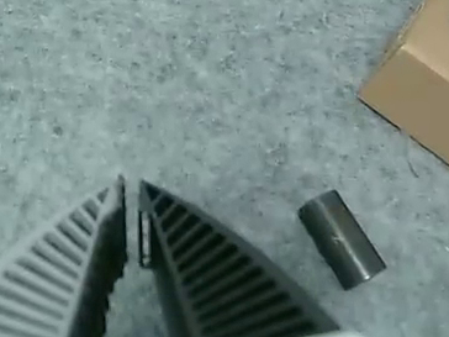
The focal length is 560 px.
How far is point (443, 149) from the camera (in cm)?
24.1
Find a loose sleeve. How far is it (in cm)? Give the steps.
Position in the image: (339, 237)
Endpoints: (321, 252), (360, 226)
Size in the image = √((360 − 321)² + (252 − 226)²) = 47 px
Actual size ≈ 1.6 cm
Depth = focal length × actual size / size in the image = 560 × 1.6 / 47 = 19.1 cm
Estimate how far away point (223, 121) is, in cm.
22.1
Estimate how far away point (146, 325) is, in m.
0.174
